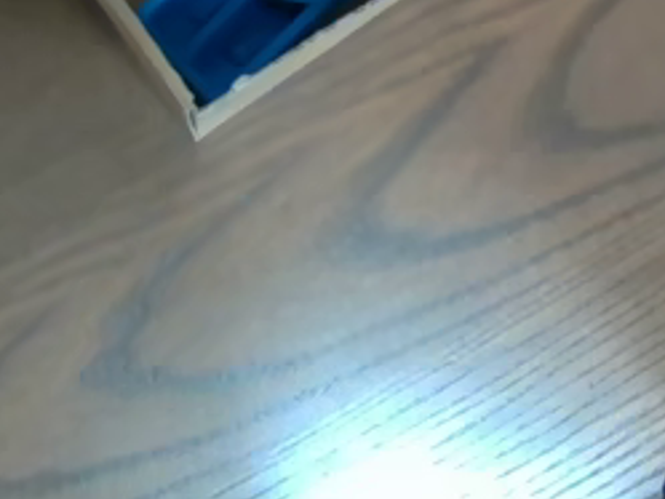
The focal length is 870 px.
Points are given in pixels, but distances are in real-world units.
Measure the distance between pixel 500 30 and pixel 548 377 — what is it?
0.147 meters

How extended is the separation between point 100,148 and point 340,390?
140 mm

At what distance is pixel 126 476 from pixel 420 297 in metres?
0.140

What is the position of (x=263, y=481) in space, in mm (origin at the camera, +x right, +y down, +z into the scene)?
(-29, 93, 361)

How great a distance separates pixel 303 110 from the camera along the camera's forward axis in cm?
35.9

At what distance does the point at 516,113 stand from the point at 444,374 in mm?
113

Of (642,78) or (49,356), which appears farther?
(642,78)

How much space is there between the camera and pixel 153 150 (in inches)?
13.85

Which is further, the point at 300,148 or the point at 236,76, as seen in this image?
the point at 300,148

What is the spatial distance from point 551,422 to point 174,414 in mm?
155

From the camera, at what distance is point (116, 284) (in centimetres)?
35.1

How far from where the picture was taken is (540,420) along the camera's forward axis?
0.375 metres

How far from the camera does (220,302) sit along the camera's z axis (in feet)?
1.171

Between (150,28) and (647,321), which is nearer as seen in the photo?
(150,28)

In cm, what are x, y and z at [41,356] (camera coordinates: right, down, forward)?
(-11.9, 4.3, 34.9)

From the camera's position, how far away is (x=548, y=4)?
0.371 metres

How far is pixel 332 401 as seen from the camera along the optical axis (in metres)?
0.364

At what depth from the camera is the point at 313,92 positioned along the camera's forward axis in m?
0.359

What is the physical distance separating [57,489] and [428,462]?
15.1 centimetres

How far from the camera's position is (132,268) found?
35.2 centimetres

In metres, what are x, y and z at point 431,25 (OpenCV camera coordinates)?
(0.041, -0.095, 0.365)
